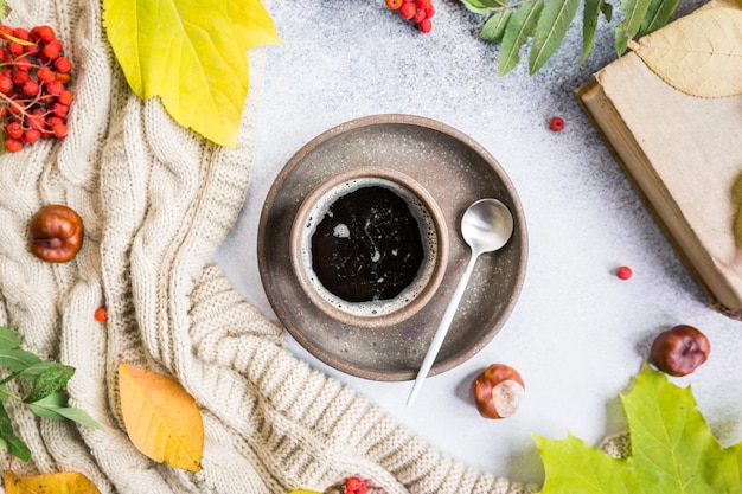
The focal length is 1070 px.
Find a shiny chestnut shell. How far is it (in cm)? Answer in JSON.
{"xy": [679, 350], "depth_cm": 62.2}
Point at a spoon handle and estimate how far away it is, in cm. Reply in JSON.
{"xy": [442, 329], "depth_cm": 58.9}
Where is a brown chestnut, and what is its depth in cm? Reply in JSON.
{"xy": [56, 233], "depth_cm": 60.6}
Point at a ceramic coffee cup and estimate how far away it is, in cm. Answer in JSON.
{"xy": [369, 247], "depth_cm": 59.0}
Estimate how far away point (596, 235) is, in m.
0.635
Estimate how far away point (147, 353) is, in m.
0.621
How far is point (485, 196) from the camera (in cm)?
59.7
